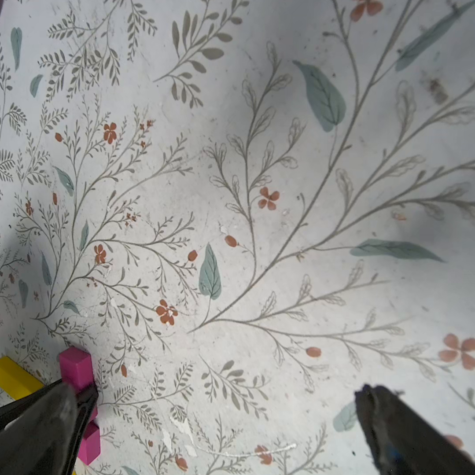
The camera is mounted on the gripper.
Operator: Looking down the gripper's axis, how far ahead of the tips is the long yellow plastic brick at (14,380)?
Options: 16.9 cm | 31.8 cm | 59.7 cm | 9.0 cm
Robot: 16.9 cm
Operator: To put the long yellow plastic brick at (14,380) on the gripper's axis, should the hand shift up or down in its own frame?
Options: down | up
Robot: down
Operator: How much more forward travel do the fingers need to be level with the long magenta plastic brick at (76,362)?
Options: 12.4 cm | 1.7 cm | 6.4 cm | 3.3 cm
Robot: 12.4 cm
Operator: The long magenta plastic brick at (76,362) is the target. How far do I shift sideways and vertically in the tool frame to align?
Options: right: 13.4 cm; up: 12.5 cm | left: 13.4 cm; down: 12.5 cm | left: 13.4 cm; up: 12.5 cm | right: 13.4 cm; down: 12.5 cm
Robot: left: 13.4 cm; down: 12.5 cm
